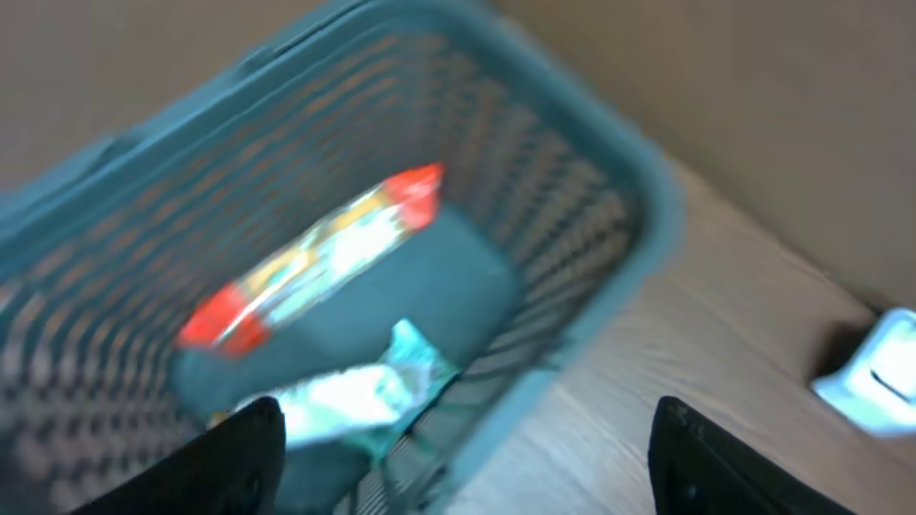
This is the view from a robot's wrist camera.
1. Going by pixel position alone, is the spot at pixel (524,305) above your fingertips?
yes
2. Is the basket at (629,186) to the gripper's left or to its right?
right
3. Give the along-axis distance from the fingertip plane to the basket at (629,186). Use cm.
25.7
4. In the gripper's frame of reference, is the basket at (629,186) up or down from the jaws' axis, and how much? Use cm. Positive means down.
3.0
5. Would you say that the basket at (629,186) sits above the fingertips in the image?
yes
